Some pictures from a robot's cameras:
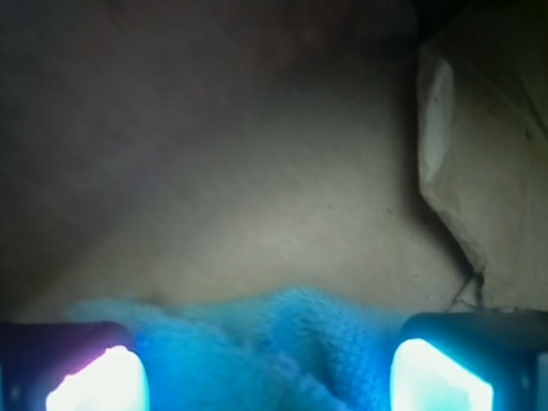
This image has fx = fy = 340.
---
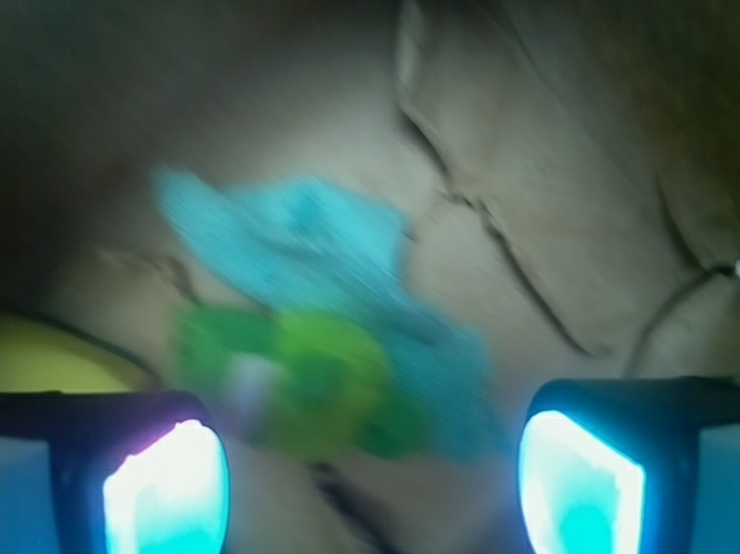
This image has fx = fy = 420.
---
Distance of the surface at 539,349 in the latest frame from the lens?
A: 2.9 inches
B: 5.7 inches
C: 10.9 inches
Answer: B
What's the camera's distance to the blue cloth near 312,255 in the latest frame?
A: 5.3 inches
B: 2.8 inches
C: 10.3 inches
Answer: A
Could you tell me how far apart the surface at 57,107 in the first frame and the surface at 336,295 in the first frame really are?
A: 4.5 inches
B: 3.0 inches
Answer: B
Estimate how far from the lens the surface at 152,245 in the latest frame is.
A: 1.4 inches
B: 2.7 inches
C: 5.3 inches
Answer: C
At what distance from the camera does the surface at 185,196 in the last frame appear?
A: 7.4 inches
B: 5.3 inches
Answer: B
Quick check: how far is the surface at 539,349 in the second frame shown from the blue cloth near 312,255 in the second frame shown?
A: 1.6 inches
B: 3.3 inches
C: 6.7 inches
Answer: B
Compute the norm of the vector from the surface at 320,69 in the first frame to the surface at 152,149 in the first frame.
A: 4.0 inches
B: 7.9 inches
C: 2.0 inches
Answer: C
